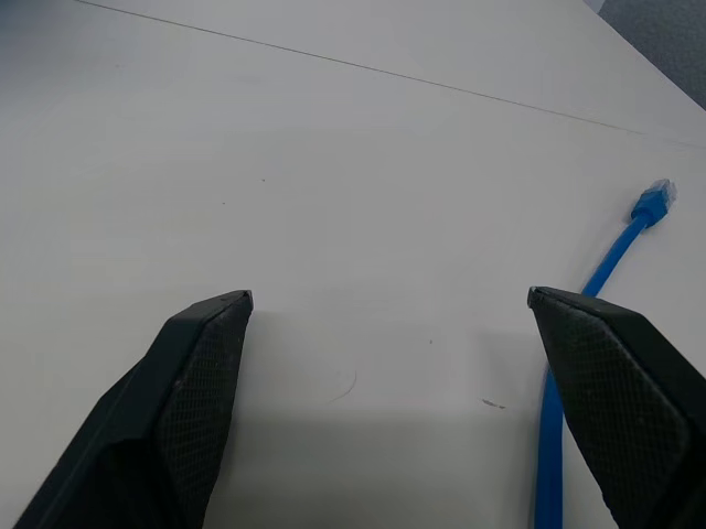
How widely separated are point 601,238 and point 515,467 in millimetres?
109

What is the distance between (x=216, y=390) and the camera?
0.077 m

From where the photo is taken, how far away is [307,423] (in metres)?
0.100

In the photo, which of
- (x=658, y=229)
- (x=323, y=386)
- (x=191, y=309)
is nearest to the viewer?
(x=191, y=309)

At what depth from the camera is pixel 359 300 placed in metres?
0.128

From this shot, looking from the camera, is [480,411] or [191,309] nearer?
[191,309]

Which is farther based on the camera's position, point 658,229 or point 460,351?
point 658,229

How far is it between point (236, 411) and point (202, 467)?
27mm

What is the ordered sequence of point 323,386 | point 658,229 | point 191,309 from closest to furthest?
point 191,309
point 323,386
point 658,229

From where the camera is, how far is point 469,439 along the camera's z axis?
0.107m

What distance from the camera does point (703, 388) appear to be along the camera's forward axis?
6.0 cm

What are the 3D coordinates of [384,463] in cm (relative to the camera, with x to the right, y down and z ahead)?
(0.9, 4.6, 9.9)

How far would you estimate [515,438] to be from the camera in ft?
0.358

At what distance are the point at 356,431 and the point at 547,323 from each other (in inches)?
1.97

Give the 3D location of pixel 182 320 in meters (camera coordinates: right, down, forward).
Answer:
(-0.028, 0.010, 0.074)

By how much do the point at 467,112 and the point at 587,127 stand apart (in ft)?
0.267

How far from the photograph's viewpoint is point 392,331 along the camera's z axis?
4.86 inches

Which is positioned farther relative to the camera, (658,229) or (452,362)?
(658,229)

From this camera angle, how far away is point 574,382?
0.271 ft

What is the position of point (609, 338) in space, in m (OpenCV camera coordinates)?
(0.043, 0.012, 0.071)

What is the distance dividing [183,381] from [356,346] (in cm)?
6.1

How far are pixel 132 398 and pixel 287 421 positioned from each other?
0.046 meters

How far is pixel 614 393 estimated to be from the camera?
7.0cm
